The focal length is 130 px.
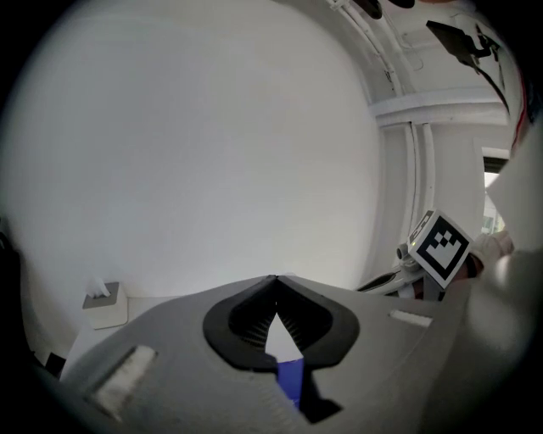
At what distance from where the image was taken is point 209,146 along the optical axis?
0.322 m

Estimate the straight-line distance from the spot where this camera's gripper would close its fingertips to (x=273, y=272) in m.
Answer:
0.440

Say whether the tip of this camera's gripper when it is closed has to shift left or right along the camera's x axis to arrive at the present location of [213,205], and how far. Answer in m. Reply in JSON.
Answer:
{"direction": "left", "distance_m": 0.184}

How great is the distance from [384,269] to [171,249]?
6.288ft

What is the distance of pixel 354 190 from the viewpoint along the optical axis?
762 mm

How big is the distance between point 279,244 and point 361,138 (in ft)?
3.195

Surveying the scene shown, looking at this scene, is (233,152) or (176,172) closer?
(176,172)

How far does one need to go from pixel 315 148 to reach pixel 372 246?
128.3 centimetres

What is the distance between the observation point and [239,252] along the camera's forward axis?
41.8cm

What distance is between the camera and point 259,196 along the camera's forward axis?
426 millimetres

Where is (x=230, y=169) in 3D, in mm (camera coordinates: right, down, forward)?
(-130, -139, 364)

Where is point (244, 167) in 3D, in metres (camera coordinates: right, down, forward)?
(-0.090, -0.151, 0.386)

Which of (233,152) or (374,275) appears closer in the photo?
(233,152)

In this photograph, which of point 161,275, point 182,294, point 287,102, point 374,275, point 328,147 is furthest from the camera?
point 374,275

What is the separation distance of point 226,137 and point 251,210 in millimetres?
244

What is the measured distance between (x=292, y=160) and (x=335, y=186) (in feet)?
1.035

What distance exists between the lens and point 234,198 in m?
0.386

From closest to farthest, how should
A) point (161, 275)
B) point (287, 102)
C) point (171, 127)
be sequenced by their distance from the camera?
point (171, 127) < point (161, 275) < point (287, 102)

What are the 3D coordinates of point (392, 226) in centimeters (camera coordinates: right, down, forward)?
(133.4, 13.4, 112.5)

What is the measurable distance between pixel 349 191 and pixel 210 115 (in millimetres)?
810

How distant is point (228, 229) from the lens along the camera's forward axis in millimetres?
389

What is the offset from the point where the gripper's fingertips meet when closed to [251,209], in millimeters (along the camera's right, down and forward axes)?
(-80, -70, 309)

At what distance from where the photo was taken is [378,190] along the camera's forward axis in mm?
1059

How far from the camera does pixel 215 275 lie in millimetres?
384

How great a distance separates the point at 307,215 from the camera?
21.96 inches

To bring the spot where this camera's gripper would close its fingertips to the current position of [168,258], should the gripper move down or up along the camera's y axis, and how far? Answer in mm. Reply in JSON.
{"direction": "down", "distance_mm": 76}

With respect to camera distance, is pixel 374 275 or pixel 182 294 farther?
pixel 374 275
